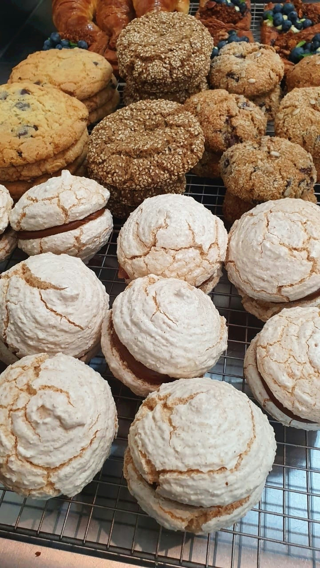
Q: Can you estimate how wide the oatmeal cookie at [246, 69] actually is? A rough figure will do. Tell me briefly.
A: Just about 7 centimetres.
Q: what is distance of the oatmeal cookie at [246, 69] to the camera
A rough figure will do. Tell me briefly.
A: 51 centimetres from the camera.
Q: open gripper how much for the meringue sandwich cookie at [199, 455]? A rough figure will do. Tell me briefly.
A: 9 centimetres wide.
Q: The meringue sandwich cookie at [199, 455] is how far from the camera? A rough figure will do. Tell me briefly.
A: 29 centimetres.
